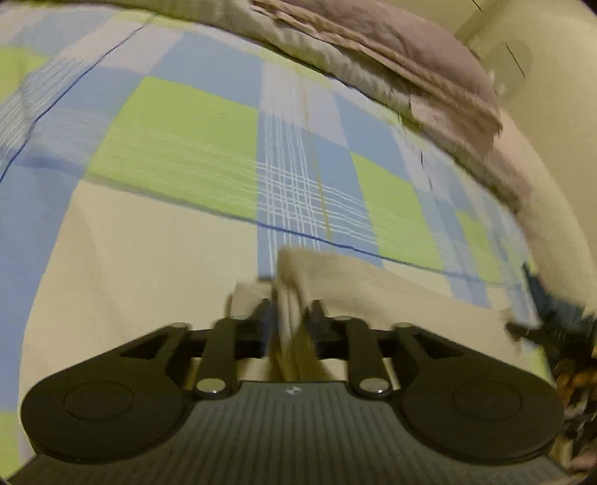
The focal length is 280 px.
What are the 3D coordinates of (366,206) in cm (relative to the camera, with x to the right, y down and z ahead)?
(8.8, -4.2, 33.3)

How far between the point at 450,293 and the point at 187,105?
0.409 meters

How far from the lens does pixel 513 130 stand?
2.994 feet

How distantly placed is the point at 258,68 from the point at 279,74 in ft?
0.130

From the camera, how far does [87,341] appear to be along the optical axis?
0.118 metres

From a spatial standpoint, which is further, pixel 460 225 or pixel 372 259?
pixel 460 225

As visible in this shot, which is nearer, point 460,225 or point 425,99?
point 460,225

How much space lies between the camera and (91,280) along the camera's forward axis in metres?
0.137

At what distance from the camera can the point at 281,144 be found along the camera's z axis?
30.5 cm

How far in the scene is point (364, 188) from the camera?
0.352m

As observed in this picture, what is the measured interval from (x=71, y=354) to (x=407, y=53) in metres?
0.731

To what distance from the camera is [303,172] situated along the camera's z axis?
30.0 cm

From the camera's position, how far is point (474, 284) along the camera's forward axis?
0.402 meters

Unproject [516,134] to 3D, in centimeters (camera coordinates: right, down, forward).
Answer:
(102.9, -49.4, 91.4)

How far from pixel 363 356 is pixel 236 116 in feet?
0.956

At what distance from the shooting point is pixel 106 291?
5.49 inches

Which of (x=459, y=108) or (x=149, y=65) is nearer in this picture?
(x=149, y=65)

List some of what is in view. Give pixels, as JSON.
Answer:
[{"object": "cloth", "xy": [373, 295]}]
